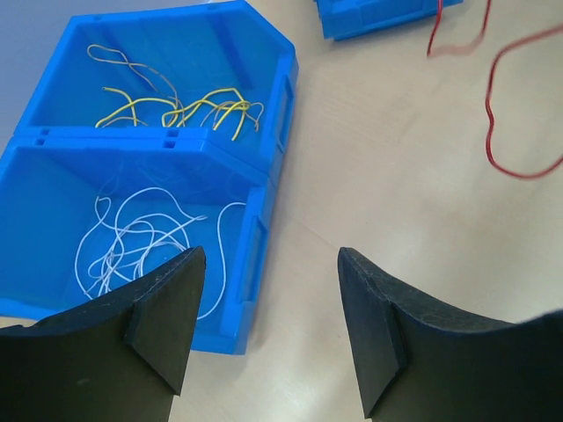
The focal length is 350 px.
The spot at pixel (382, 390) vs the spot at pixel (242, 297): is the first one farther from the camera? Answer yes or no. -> no
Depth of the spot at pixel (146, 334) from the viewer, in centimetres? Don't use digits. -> nine centimetres
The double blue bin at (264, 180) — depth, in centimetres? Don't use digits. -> thirty-one centimetres
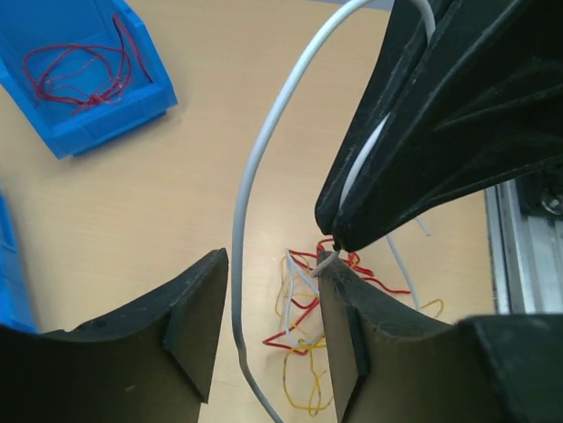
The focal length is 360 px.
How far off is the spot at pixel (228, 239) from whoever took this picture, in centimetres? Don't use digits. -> thirty-eight centimetres
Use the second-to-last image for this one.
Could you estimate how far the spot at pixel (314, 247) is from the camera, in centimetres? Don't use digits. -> thirty-three centimetres
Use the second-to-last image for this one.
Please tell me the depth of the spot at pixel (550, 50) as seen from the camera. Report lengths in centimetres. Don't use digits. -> thirty-five centimetres
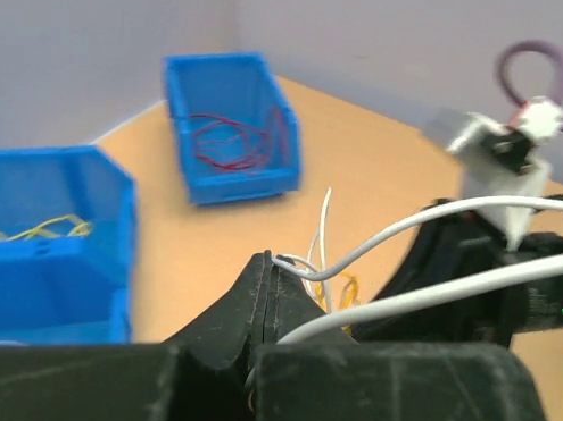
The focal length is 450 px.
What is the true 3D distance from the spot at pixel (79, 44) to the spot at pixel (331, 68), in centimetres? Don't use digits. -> forty-four centimetres
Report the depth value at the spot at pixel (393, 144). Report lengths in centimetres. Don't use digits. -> seventy-six centimetres
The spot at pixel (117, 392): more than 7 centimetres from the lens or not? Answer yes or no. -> no
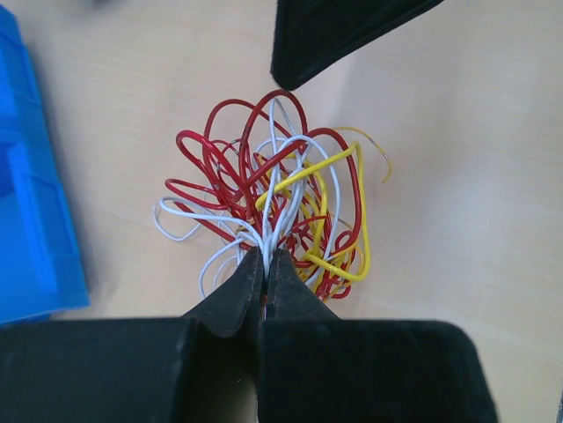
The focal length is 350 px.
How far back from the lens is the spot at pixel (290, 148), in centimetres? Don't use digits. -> fifteen centimetres
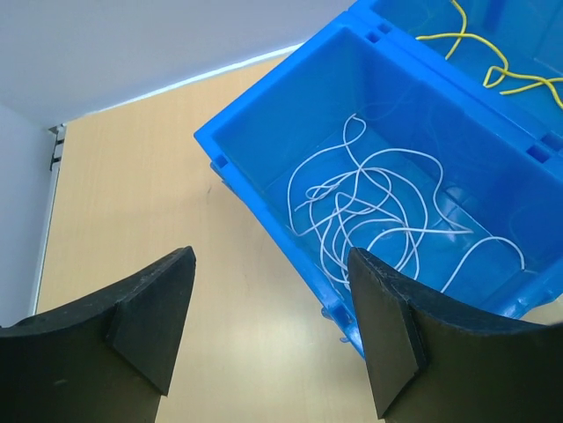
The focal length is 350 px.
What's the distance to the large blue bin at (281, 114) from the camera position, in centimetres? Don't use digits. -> twenty-eight centimetres
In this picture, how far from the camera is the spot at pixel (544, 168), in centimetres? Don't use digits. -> nineteen centimetres
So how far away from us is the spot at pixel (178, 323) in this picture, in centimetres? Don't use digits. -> thirteen centimetres
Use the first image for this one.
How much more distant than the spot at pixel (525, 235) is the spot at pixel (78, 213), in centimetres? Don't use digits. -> eight centimetres
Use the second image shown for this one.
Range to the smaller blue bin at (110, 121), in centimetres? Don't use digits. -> forty-one centimetres
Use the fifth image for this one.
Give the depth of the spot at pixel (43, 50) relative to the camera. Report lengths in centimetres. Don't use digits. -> thirty-nine centimetres
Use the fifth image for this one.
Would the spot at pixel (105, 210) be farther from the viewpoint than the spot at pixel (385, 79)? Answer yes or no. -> yes
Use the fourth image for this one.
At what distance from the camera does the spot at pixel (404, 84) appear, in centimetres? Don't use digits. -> twenty-nine centimetres
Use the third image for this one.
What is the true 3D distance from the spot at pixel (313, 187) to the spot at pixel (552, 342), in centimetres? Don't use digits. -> thirty-six centimetres
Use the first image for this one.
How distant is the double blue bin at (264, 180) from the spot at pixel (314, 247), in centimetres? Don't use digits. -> eight centimetres
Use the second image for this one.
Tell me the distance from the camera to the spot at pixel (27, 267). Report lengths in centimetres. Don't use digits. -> thirty-six centimetres
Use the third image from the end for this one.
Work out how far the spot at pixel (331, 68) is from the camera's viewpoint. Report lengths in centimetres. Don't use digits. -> eighty-five centimetres
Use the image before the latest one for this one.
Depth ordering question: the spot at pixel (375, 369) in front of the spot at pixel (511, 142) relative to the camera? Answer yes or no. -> yes
